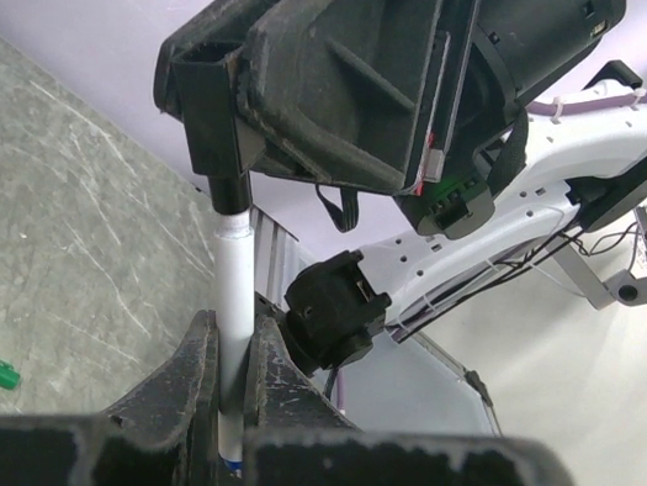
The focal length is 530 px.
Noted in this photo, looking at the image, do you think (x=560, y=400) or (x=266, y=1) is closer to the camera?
(x=266, y=1)

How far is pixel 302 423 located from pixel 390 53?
113 millimetres

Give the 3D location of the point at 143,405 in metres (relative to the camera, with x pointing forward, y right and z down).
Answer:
(0.080, -0.028, 0.026)

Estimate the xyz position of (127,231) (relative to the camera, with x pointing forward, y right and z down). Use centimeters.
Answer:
(52.0, -19.8, -1.2)

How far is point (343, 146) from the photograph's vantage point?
0.418 feet

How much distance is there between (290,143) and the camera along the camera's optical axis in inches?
4.58

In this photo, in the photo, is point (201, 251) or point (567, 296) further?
point (567, 296)

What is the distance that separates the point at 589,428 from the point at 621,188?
44.44 inches

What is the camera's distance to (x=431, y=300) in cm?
77.2

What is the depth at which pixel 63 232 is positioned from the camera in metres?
0.451

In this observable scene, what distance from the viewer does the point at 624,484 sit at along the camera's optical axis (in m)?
1.518

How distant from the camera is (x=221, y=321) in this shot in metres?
0.121

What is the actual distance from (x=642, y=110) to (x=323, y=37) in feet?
1.274

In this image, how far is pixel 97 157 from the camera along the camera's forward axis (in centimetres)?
56.3

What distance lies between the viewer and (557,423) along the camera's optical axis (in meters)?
1.357

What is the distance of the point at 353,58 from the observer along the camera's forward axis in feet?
0.426

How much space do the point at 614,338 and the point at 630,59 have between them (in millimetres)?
715

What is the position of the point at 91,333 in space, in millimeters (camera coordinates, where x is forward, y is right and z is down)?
(403, -184, 72)

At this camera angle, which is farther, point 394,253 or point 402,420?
point 402,420

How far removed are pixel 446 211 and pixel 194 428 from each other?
25.0cm

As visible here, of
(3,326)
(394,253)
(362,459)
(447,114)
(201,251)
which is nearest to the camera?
(362,459)

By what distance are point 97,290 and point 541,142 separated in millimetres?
355

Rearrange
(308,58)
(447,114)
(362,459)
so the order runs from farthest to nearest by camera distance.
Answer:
(447,114) > (308,58) > (362,459)
